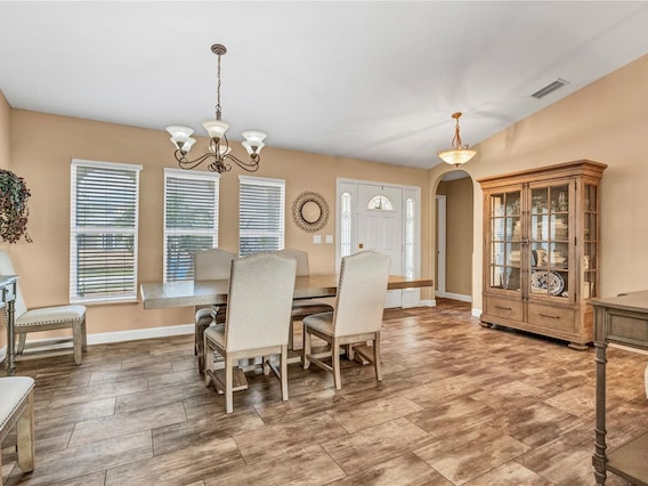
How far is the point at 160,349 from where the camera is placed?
3.79 metres

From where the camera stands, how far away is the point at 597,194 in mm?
4052

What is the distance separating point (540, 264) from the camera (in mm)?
4220

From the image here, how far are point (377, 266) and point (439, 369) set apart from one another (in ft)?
3.98

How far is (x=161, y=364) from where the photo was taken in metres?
3.35

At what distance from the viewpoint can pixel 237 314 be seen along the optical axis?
2.37 metres

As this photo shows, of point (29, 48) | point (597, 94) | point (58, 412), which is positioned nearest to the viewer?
point (58, 412)

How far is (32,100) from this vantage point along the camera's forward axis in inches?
140

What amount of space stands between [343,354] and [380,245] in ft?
8.43

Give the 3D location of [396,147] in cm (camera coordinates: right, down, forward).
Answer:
(106, -138, 522)

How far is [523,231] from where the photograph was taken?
4.33 meters

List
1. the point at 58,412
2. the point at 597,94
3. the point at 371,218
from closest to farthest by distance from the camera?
the point at 58,412 → the point at 597,94 → the point at 371,218

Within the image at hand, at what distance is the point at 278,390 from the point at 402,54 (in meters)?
2.98

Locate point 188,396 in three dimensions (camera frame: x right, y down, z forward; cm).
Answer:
(-99, 113, 267)

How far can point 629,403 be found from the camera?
2.53m

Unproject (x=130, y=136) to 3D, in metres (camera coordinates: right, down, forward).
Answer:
(-2.19, -1.21, 4.14)

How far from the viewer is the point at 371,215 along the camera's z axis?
5767 millimetres

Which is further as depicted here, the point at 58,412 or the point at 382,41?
the point at 382,41

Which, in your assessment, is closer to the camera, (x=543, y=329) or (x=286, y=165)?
(x=543, y=329)

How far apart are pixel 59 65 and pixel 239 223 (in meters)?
2.34

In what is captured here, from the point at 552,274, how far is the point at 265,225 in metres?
3.58

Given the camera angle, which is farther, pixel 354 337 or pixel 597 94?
pixel 597 94

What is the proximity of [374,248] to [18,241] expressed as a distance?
4429 mm
